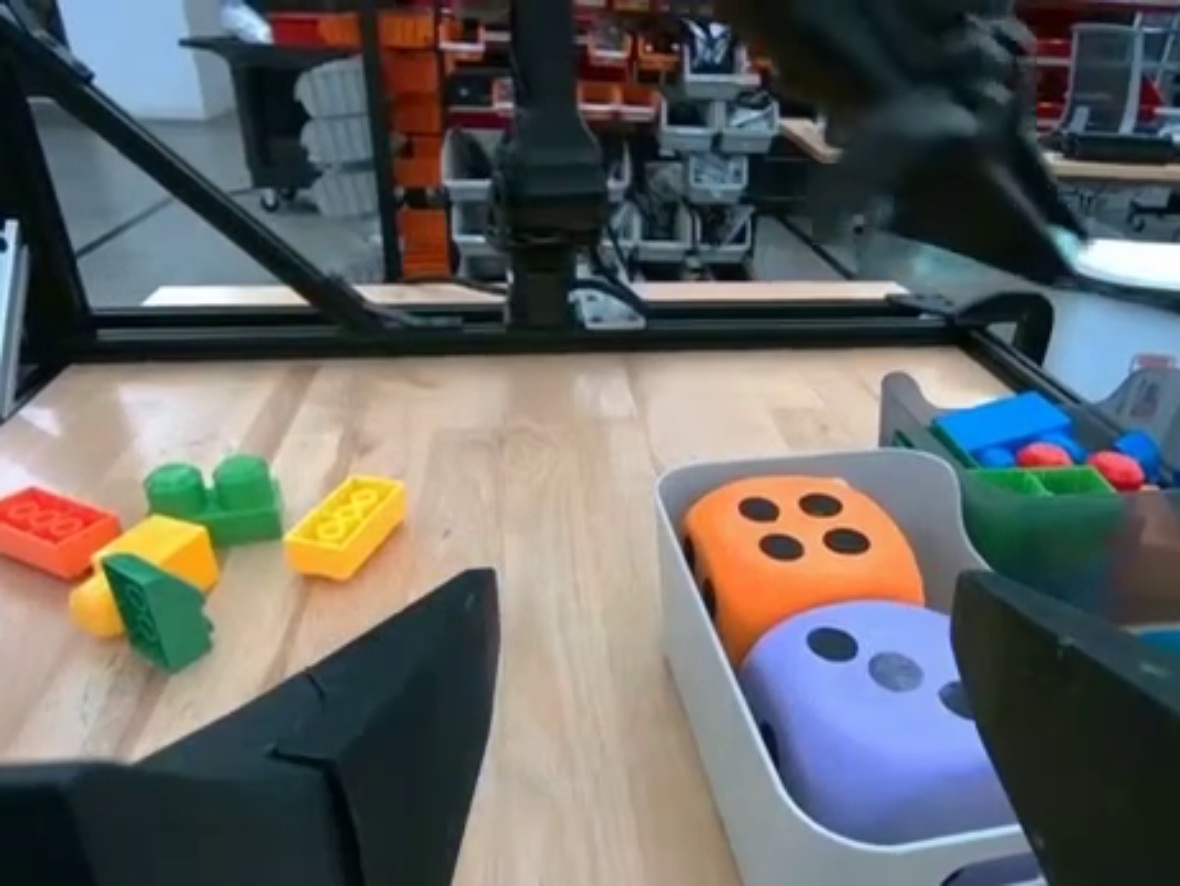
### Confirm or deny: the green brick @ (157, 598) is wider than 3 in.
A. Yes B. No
B

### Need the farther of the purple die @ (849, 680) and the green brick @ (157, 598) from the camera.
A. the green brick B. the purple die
A

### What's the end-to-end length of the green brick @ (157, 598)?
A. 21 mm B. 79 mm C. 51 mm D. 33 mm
C

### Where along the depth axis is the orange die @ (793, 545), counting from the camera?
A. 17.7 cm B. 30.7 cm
B

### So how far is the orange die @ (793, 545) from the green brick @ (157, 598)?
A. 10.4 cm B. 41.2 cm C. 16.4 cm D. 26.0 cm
D

